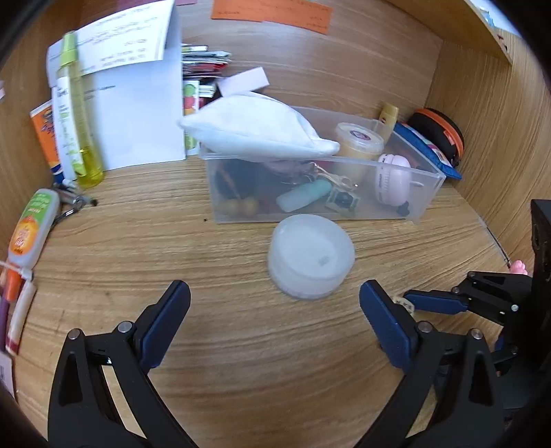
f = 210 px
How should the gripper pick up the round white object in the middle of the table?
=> Close the fingers gently on opposite sides of it and lift it straight up.
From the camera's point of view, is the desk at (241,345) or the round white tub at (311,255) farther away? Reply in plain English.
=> The round white tub lies farther out.
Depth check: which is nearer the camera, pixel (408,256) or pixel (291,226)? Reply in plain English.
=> Pixel (291,226) is closest.
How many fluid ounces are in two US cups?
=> 16 fluid ounces
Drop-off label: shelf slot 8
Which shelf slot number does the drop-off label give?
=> The label gives shelf slot 8.
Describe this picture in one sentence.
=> A robot gripper's dark fingers reach over a wooden tabletop with a round white object on it, in front of a clear plastic bin full of assorted items.
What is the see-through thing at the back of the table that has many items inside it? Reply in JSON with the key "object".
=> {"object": "clear plastic bin"}
